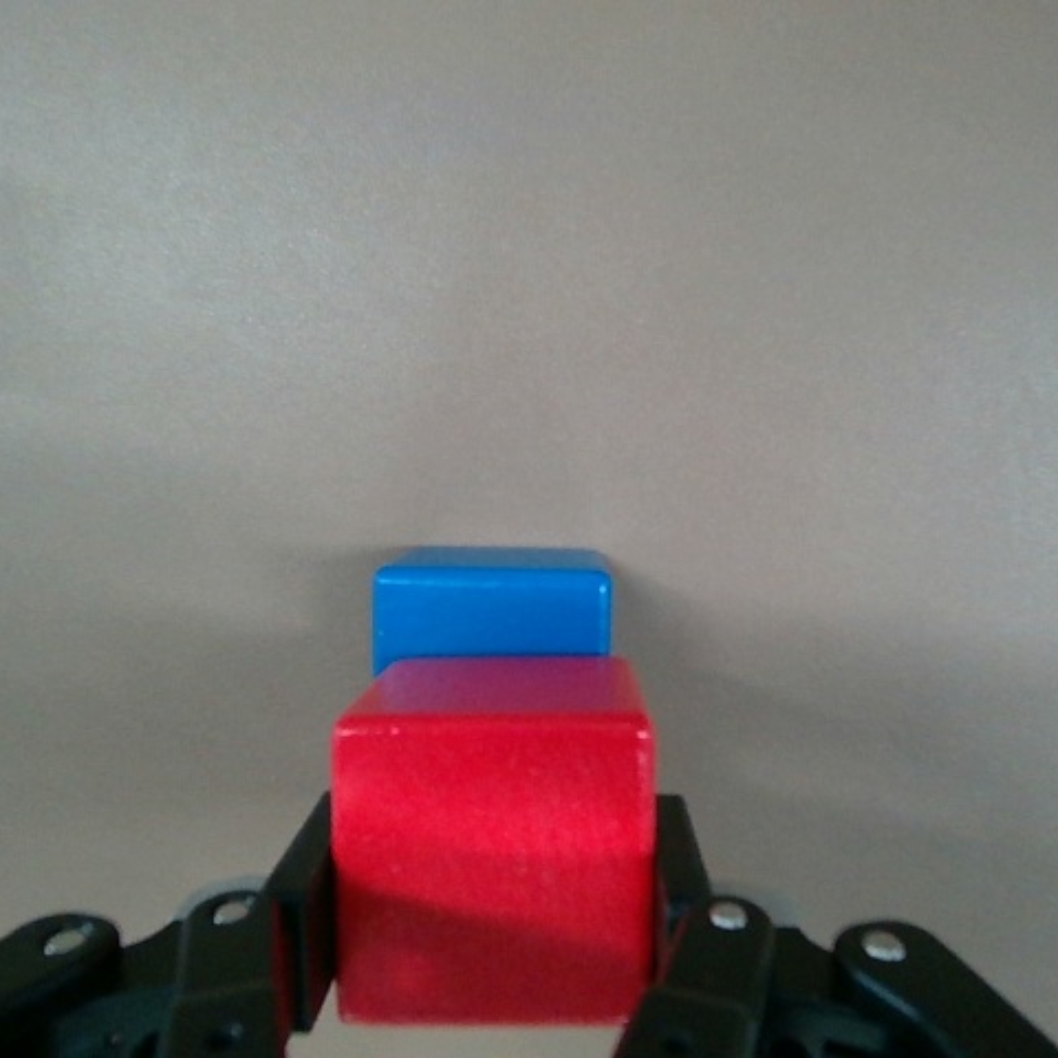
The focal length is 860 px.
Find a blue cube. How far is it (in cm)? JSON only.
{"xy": [492, 607], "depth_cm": 17.9}
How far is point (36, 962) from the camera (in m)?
0.10
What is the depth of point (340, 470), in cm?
21.9
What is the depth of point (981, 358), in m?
0.22
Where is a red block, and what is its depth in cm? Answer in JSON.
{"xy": [492, 840], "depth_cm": 13.4}
